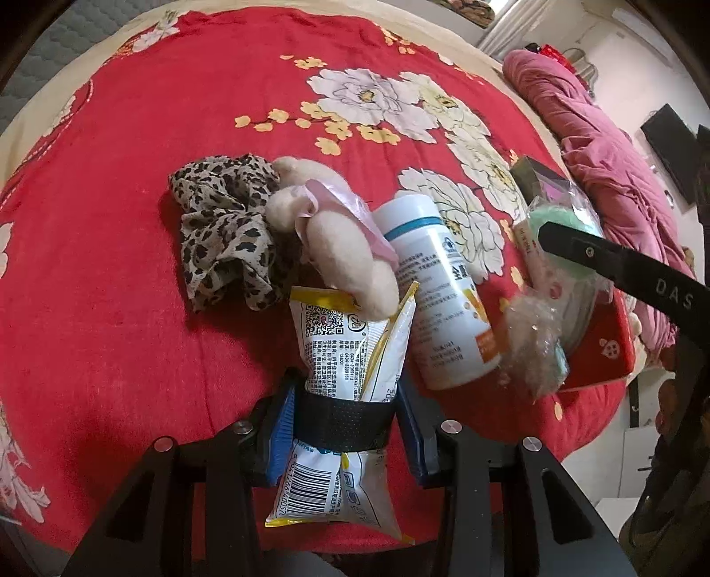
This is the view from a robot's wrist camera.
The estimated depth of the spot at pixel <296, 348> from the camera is 134 mm.
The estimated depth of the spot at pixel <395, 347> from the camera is 101 mm.
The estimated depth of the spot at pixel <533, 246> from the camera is 223 mm.
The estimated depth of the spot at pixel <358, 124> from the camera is 220 mm.
